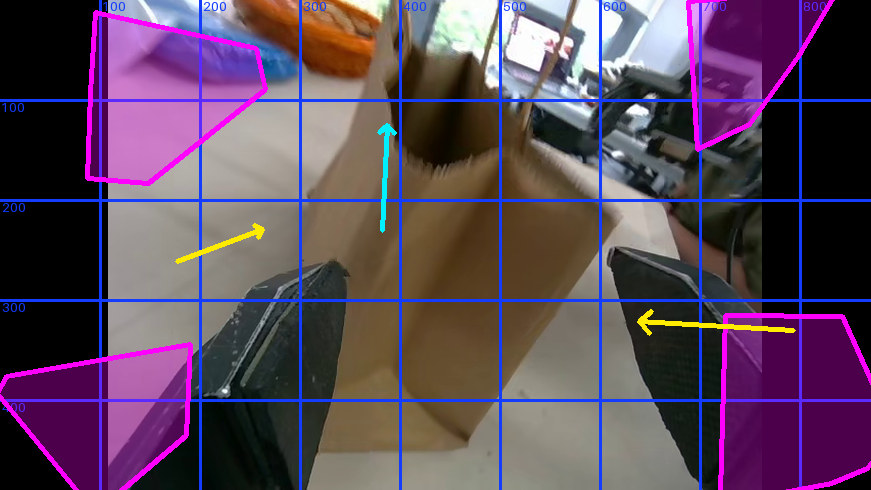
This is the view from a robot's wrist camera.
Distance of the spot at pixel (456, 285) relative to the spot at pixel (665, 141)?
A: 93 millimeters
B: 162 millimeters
B
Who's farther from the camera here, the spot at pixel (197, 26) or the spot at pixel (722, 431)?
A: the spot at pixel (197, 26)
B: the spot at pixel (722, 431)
A
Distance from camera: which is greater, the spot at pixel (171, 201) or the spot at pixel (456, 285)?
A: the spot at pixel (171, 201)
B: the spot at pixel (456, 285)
A
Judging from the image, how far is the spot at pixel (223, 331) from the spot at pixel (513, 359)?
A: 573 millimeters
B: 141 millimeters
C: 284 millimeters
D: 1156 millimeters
B
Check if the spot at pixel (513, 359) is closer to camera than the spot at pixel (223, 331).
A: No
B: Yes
A
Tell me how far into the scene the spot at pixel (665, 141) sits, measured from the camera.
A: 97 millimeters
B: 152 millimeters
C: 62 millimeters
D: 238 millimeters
D
